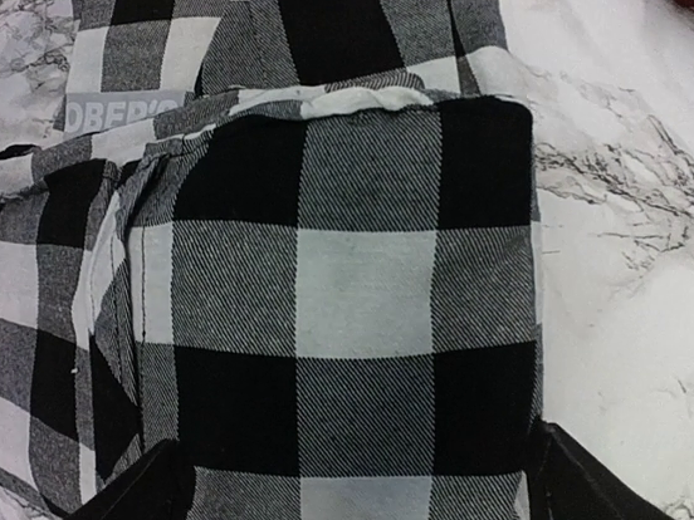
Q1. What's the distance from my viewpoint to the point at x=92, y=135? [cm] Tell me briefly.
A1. Looking through the camera, the point at x=92, y=135 is about 16.7 centimetres away.

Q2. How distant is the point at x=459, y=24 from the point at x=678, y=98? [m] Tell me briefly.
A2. The distance of the point at x=678, y=98 from the point at x=459, y=24 is about 0.110 metres.

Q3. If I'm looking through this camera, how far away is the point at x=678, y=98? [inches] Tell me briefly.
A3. The distance from the camera to the point at x=678, y=98 is 5.9 inches.

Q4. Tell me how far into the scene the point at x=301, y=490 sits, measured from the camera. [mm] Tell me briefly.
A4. The depth of the point at x=301, y=490 is 117 millimetres.

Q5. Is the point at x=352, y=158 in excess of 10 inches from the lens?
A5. no

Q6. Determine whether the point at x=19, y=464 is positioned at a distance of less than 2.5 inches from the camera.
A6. no

